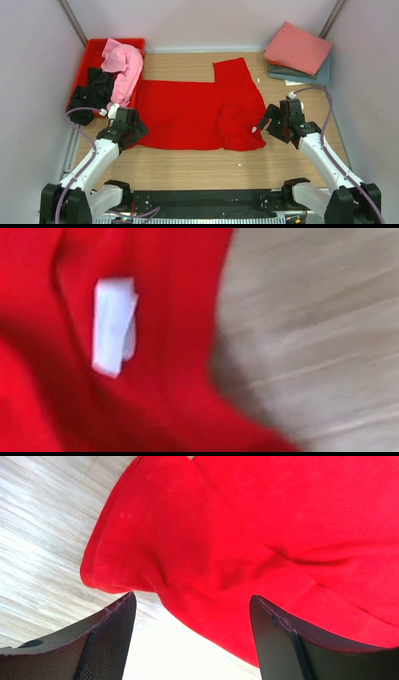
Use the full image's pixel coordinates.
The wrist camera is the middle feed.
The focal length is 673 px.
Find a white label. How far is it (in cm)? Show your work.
Location: (115, 323)
Endpoints: (112, 377), (116, 278)
Size in the image = √((116 − 112)² + (377 − 278)²) = 99 px
True size ≈ 3.1 cm
Depth = focal length × true size / size in the image = 673 × 3.1 / 99 = 21.1 cm
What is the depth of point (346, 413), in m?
0.205
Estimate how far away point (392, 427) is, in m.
0.201
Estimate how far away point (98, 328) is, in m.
0.209
